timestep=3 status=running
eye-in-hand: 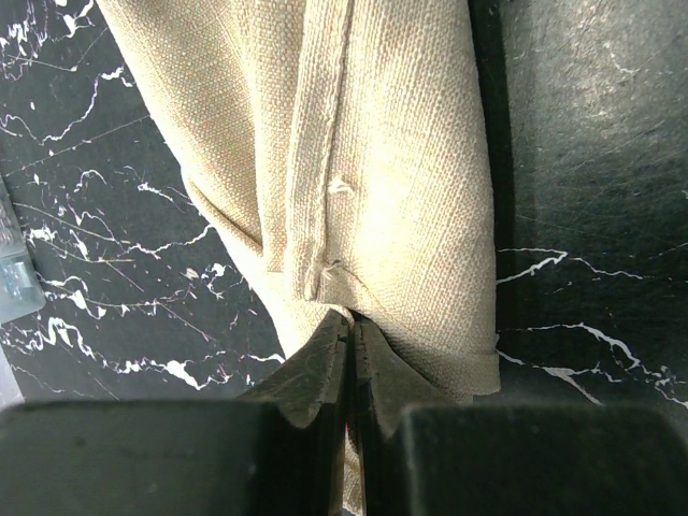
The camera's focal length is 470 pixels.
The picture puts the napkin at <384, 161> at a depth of 4 inches.
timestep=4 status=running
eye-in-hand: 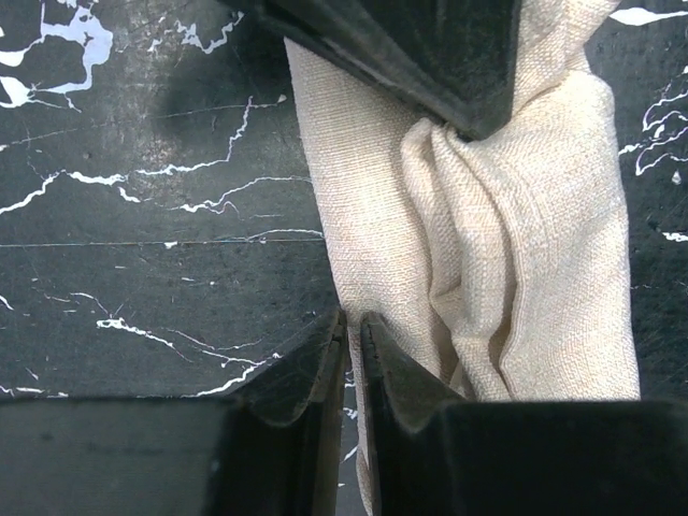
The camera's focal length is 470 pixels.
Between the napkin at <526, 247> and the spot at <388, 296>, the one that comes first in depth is the napkin at <526, 247>.
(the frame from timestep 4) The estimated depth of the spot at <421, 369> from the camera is 4 inches.
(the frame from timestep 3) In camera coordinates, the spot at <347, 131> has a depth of 4 inches.
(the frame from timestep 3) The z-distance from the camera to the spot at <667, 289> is 4 inches.
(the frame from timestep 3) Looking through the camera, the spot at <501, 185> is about 4 inches away.
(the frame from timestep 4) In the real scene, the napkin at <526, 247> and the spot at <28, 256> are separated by 6 inches, point to point.
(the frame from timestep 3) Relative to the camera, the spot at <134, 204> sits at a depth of 9 inches.
